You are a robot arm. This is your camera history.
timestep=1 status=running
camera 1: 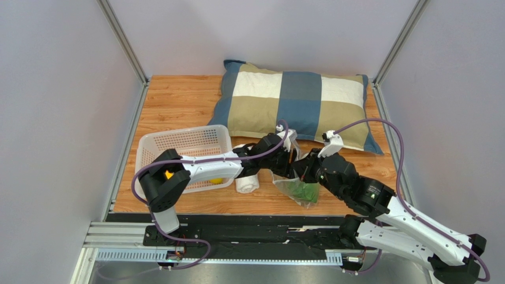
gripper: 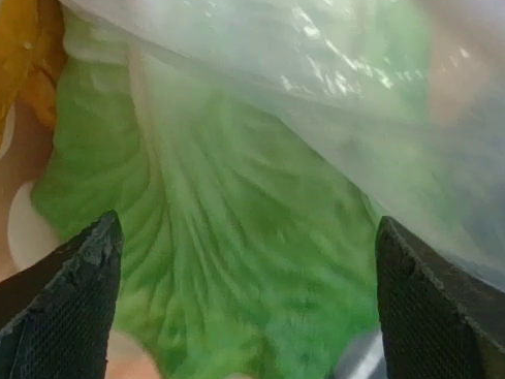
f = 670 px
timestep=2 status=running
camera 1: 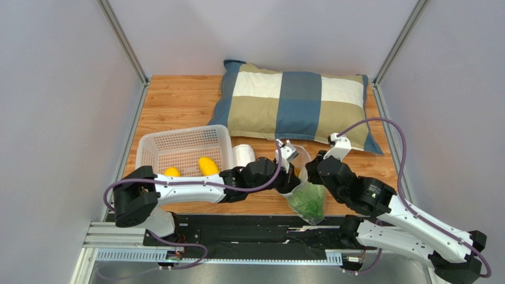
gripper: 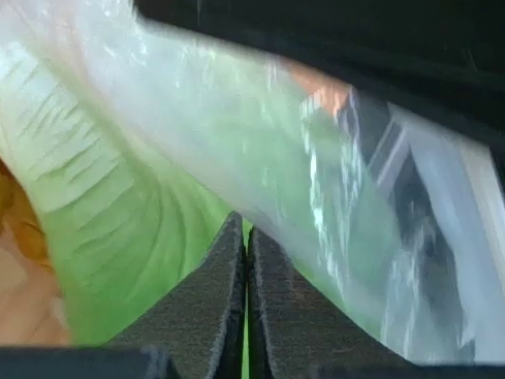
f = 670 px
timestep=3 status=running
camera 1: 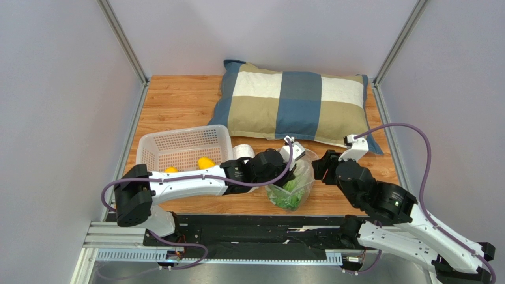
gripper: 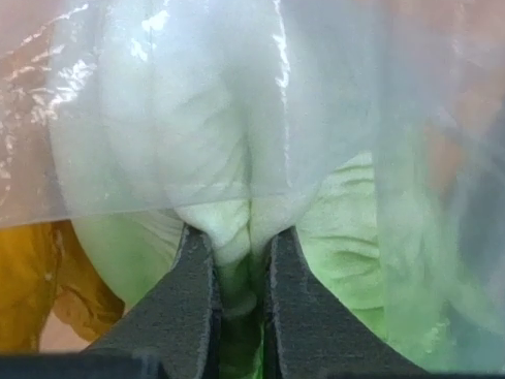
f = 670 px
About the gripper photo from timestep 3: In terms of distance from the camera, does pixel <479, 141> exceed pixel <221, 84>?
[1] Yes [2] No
1
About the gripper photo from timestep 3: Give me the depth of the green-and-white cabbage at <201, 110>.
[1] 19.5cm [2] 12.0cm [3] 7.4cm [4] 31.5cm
2
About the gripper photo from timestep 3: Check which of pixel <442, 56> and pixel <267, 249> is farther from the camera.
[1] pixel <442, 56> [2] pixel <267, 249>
1
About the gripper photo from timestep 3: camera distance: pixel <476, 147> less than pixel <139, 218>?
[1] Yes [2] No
2
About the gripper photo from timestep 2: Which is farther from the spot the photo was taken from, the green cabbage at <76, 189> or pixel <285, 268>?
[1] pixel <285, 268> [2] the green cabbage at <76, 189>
2
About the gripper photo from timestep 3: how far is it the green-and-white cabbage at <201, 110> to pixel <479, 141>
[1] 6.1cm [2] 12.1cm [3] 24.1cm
3
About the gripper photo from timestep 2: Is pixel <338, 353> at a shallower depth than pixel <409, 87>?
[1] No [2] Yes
2
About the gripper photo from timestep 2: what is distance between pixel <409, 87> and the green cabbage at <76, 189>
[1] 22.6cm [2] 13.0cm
2
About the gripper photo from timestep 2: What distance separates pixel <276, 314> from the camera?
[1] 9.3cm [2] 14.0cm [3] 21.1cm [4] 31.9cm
1
